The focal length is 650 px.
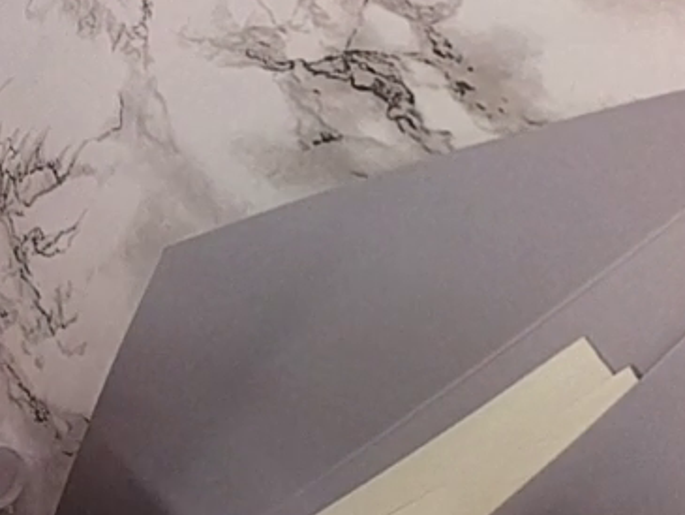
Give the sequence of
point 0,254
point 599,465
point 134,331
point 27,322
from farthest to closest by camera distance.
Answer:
1. point 0,254
2. point 27,322
3. point 134,331
4. point 599,465

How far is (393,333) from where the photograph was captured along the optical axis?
0.14 meters

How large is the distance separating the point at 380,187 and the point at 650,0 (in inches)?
3.11

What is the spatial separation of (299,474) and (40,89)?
0.643ft

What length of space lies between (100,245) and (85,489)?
0.07m

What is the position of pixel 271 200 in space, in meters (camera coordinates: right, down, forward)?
(-0.018, -0.014, 0.163)

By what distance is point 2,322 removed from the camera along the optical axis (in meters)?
0.20

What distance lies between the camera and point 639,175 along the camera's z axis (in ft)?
0.40

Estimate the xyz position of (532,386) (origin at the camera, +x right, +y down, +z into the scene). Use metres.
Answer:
(0.036, 0.024, 0.118)

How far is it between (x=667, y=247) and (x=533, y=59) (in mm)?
55

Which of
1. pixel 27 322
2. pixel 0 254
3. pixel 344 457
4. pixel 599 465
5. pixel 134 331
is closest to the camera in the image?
pixel 599 465

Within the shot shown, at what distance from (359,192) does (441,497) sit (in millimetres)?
71

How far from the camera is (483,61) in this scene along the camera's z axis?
148 mm

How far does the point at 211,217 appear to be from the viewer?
171 millimetres

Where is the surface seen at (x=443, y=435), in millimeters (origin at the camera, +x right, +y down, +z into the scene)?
(20, 35, 123)

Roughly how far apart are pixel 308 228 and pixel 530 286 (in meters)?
0.06

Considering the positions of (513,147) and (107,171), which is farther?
(107,171)

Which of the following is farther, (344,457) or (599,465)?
(344,457)

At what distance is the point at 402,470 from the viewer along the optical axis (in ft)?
0.41

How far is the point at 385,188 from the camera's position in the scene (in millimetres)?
148

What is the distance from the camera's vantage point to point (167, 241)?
0.577 feet

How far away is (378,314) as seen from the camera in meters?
0.14

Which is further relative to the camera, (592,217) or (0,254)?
(0,254)
